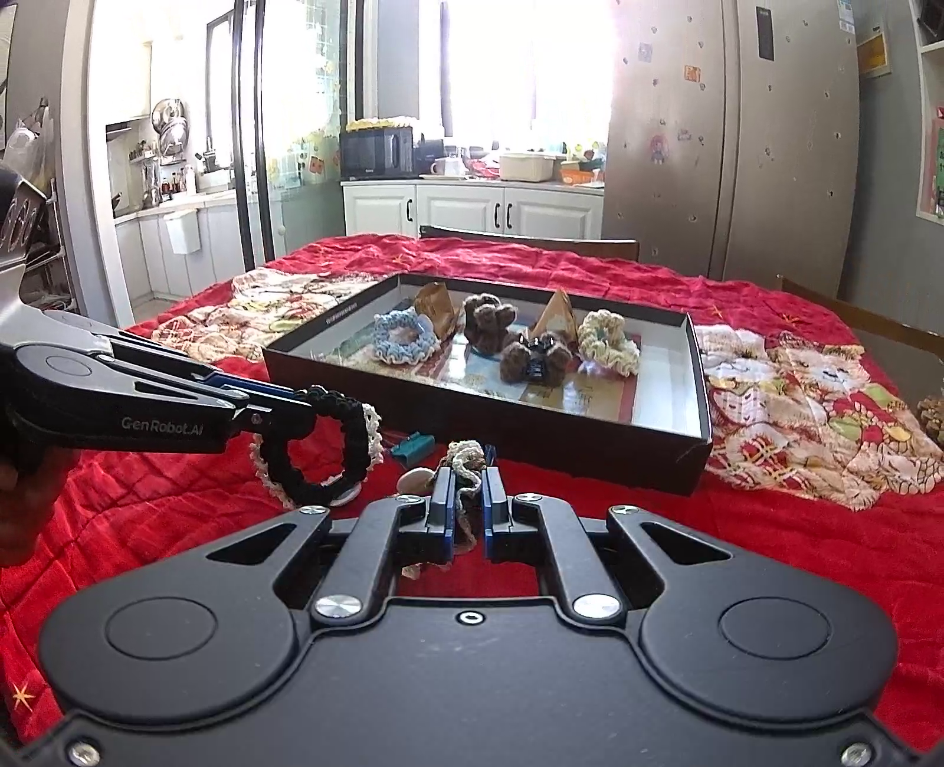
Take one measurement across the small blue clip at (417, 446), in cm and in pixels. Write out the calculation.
Actual size ≈ 2.8 cm
Opposite edges: (397, 461), (433, 436)
Size in pixels = sqrt((433 - 397)^2 + (461 - 436)^2) = 44 px
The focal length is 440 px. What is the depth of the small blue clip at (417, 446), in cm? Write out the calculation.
Distance = focal length * actual size / size in pixels = 440 * 2.8 / 44 = 28.0 cm
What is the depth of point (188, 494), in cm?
22.7
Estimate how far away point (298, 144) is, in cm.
194.7
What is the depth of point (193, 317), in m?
0.48
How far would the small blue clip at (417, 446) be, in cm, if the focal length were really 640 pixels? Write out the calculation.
Distance = focal length * actual size / size in pixels = 640 * 2.8 / 44 = 40.7 cm
